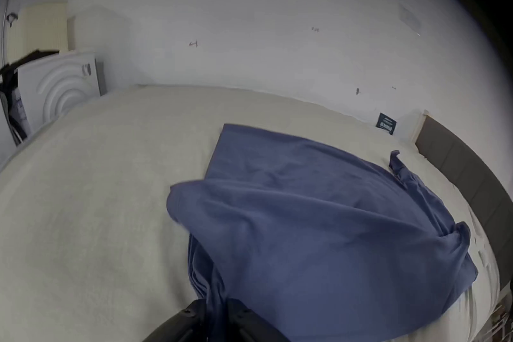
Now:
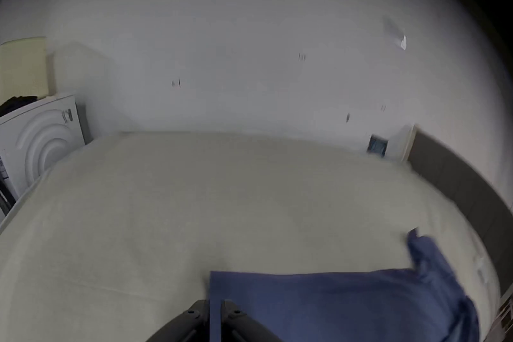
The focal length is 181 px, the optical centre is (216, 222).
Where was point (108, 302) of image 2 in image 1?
[109, 167]
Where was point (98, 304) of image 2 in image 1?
[99, 169]
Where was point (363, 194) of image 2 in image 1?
[362, 142]
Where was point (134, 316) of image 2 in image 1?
[131, 173]
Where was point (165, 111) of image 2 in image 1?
[181, 69]
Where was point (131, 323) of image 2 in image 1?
[126, 177]
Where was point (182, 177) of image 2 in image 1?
[191, 105]
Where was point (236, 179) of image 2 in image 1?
[240, 109]
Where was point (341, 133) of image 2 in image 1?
[350, 105]
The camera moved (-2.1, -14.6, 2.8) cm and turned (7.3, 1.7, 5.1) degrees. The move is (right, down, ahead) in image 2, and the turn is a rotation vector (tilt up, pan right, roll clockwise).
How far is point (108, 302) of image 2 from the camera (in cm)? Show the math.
Match in image 1: (109, 167)
Lens distortion: too large to triangulate
Depth ≈ 20.3 cm
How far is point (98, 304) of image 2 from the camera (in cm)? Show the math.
Match in image 1: (99, 169)
Lens distortion: too large to triangulate
Depth ≈ 19.9 cm
